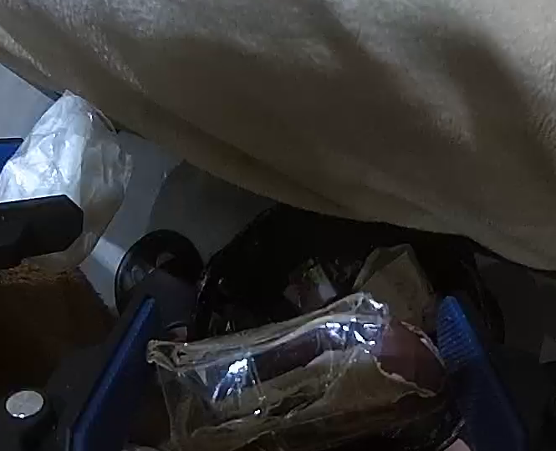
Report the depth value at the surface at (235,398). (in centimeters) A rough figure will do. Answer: 10 cm
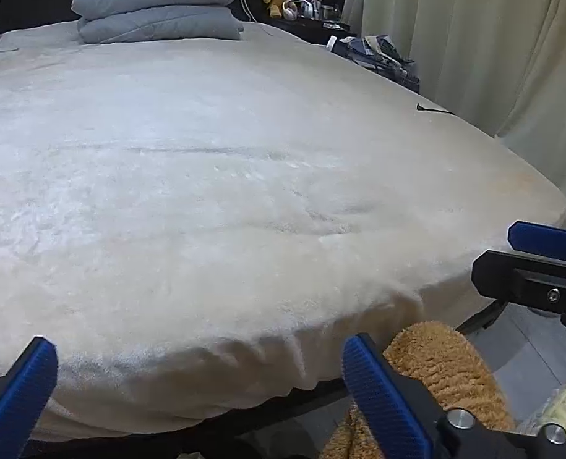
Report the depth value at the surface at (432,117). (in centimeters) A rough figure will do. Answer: 106 cm
